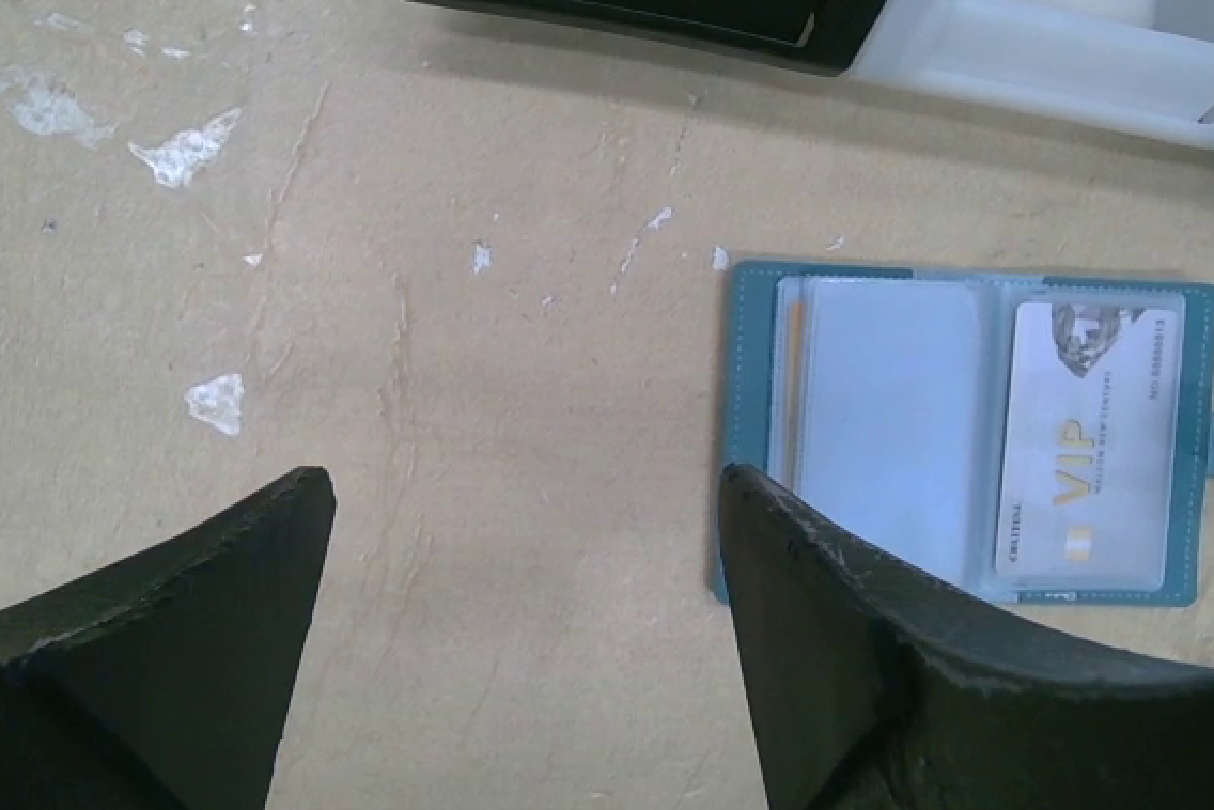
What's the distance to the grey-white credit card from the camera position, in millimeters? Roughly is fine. About 256mm.
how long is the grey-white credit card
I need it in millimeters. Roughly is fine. About 88mm.
